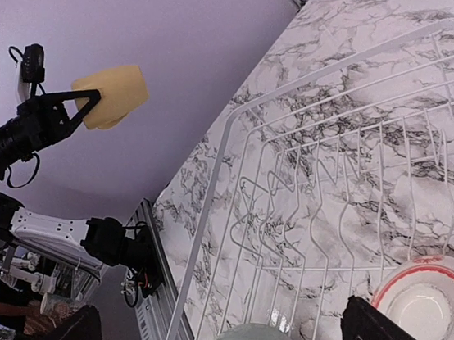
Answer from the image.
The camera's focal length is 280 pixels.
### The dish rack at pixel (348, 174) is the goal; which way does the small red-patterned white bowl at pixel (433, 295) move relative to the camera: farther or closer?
farther

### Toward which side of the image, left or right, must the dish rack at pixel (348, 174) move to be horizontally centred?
left

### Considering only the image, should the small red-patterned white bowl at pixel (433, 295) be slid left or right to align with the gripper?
left

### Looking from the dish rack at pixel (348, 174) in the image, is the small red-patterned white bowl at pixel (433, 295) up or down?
down

